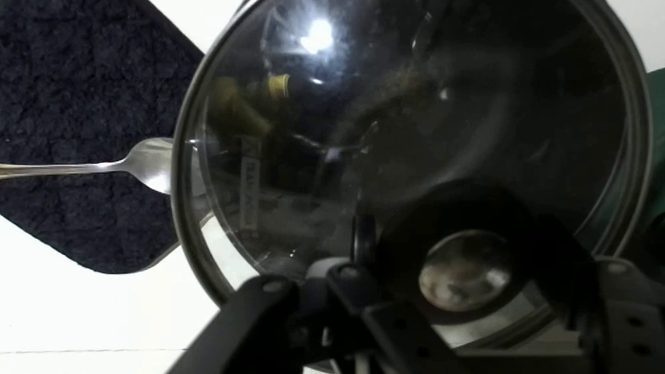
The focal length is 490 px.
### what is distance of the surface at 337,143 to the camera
19 centimeters.

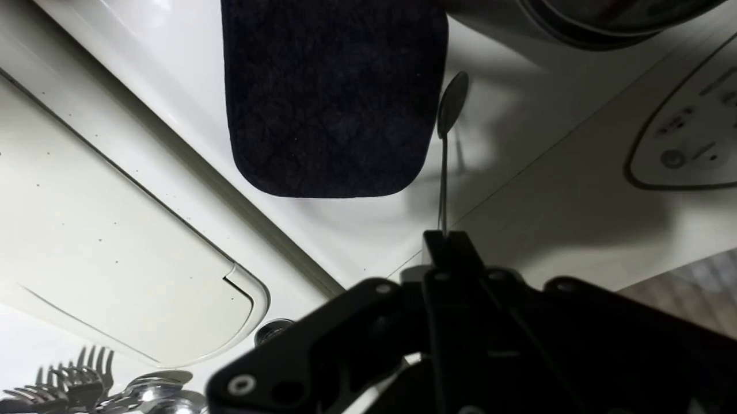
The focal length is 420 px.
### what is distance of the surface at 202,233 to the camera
32 centimeters.

